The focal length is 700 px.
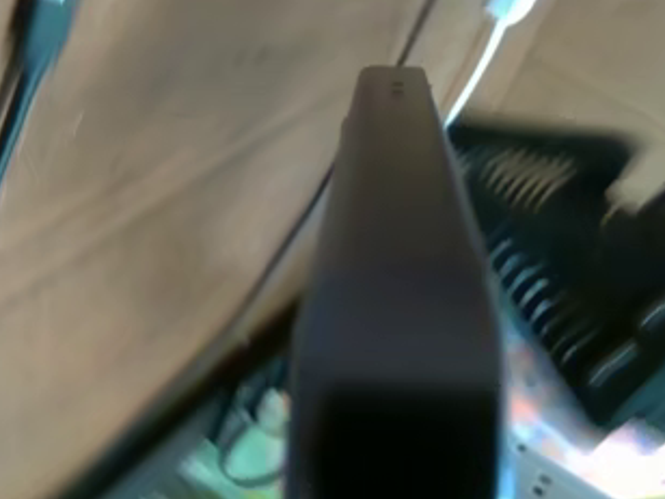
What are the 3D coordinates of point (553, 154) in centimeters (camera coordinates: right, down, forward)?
(8.6, -3.7, 27.6)

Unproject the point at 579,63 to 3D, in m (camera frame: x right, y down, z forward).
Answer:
(0.321, -0.240, 0.921)

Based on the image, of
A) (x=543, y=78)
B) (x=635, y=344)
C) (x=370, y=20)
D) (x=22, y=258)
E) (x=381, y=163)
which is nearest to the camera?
(x=381, y=163)

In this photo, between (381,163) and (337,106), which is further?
(337,106)

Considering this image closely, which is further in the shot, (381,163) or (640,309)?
(640,309)

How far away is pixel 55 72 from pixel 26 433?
0.17 meters

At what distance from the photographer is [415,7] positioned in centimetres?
44.3

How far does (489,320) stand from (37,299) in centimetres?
23.3

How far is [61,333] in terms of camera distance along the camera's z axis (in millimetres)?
285

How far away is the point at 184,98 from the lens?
271 mm

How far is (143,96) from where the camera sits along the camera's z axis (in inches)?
9.69

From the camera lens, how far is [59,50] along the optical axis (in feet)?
0.64

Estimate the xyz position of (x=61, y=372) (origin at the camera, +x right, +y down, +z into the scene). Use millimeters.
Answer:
(-117, 54, 302)

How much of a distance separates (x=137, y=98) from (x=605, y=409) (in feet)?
0.59

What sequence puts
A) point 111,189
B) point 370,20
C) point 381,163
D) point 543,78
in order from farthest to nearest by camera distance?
point 543,78
point 370,20
point 111,189
point 381,163

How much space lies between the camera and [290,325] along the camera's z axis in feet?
1.83

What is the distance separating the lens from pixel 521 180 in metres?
0.27

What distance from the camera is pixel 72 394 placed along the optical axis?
1.054 ft

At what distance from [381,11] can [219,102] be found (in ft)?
0.47

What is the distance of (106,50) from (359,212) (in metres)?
0.17

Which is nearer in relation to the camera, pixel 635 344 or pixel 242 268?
pixel 635 344

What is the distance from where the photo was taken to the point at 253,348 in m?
0.52

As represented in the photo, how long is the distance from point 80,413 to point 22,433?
0.135 ft
